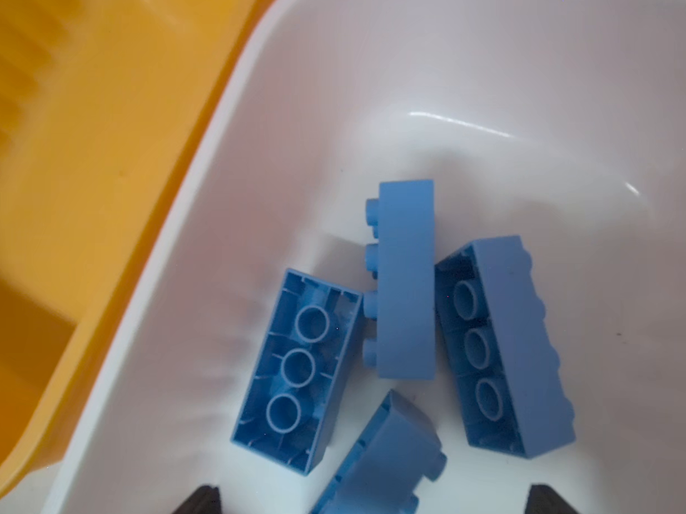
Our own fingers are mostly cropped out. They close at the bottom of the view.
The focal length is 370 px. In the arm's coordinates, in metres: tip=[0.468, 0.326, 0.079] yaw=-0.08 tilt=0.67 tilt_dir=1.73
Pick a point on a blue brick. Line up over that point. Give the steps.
Blue brick: pixel (287, 416)
Spot straight below the gripper: (378, 479)
Gap right in the picture ≈ -0.036 m
Gap up in the picture ≈ 0.015 m
Picture right, in the arm's axes = (cos(yaw), sin(yaw)) = (cos(-0.08), sin(-0.08)) = (0.997, -0.080)
Picture up, in the arm's axes = (-sin(yaw), cos(yaw)) = (0.080, 0.997)
Move = gap right × picture right + gap up × picture up = -0.036 × (0.997, -0.080) + 0.015 × (0.080, 0.997) = (-0.035, 0.018) m
Goal = tip + move = (0.468, 0.326) + (-0.035, 0.018) = (0.433, 0.344) m
Distance to move = √((-0.035)² + 0.018²) = 0.039 m
Lined up already (within 0.02 m)? 0.039 ≥ 0.02, so no
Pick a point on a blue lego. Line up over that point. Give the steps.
Blue lego: pixel (517, 409)
Spot straight below the gripper: (378, 479)
Gap right in the picture ≈ 0.042 m
Gap up in the picture ≈ 0.019 m
Picture right, in the arm's axes = (cos(yaw), sin(yaw)) = (cos(-0.08), sin(-0.08)) = (0.997, -0.080)
Picture up, in the arm's axes = (-sin(yaw), cos(yaw)) = (0.080, 0.997)
Move = gap right × picture right + gap up × picture up = 0.042 × (0.997, -0.080) + 0.019 × (0.080, 0.997) = (0.043, 0.016) m
Goal = tip + move = (0.468, 0.326) + (0.043, 0.016) = (0.511, 0.342) m
Distance to move = √(0.043² + 0.016²) = 0.046 m
Lined up already (within 0.02 m)? 0.046 ≥ 0.02, so no
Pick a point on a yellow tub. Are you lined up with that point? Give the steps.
Yellow tub: pixel (42, 76)
Spot straight below the gripper: (378, 479)
Gap right in the picture ≈ -0.183 m
Gap up in the picture ≈ 0.176 m
Picture right, in the arm's axes = (cos(yaw), sin(yaw)) = (cos(-0.08), sin(-0.08)) = (0.997, -0.080)
Picture up, in the arm's axes = (-sin(yaw), cos(yaw)) = (0.080, 0.997)
Move = gap right × picture right + gap up × picture up = -0.183 × (0.997, -0.080) + 0.176 × (0.080, 0.997) = (-0.168, 0.190) m
Goal = tip + move = (0.468, 0.326) + (-0.168, 0.190) = (0.300, 0.516) m
Distance to move = √((-0.168)² + 0.190²) = 0.254 m
Lined up (within 0.02 m)? 0.254 ≥ 0.02, so no
